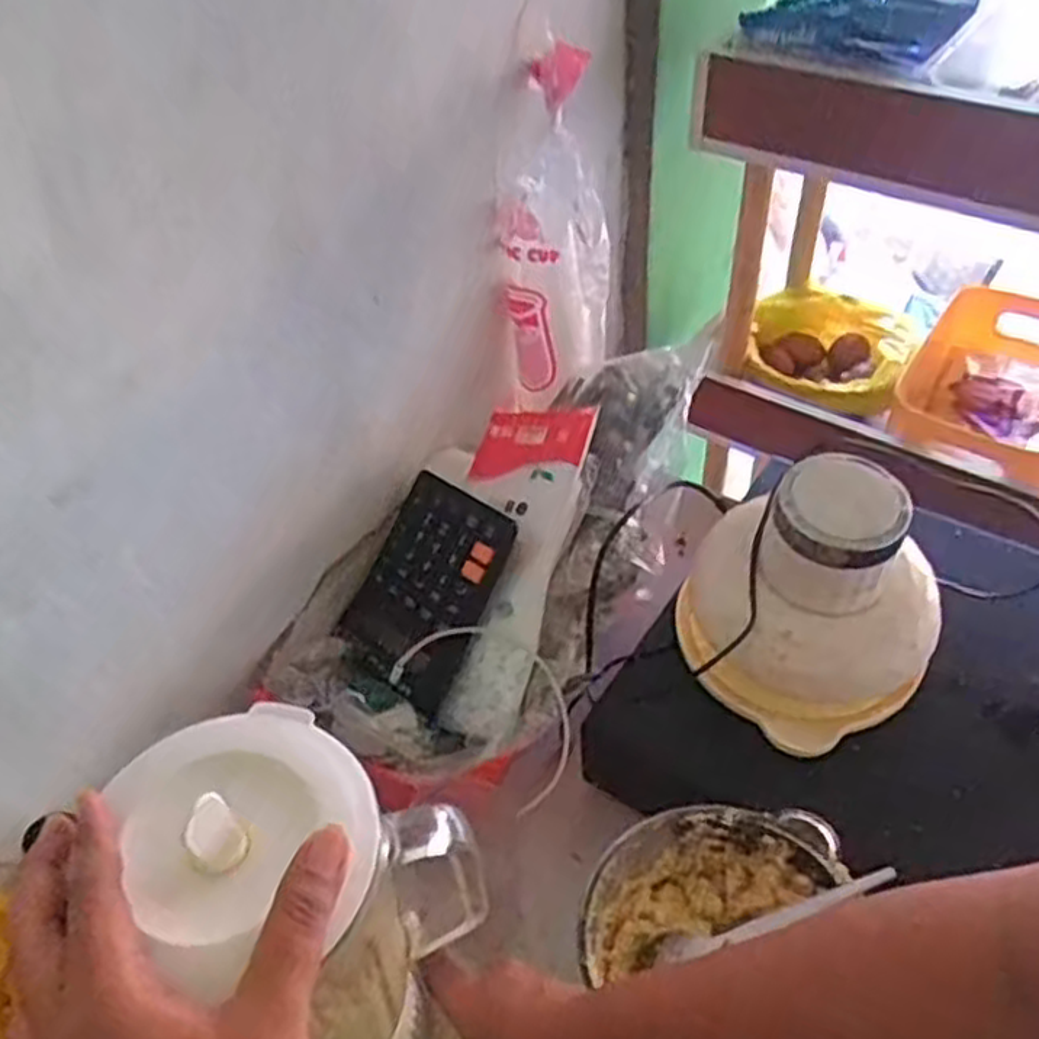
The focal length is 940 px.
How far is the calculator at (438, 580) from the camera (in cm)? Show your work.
Edges: (479, 500), (380, 681)
Actual size ≈ 16.3 cm
Size in the image = sqrt((479 - 380)^2 + (681 - 500)^2) = 206 px
Distance from the camera = focal length * actual size / size in the image = 940 * 16.3 / 206 = 74.4 cm
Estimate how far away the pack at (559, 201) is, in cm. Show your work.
Edges: (534, 57), (566, 384)
Actual size ≈ 27.2 cm
Size in the image = sqrt((566 - 534)^2 + (384 - 57)^2) = 329 px
Distance from the camera = focal length * actual size / size in the image = 940 * 27.2 / 329 = 77.7 cm
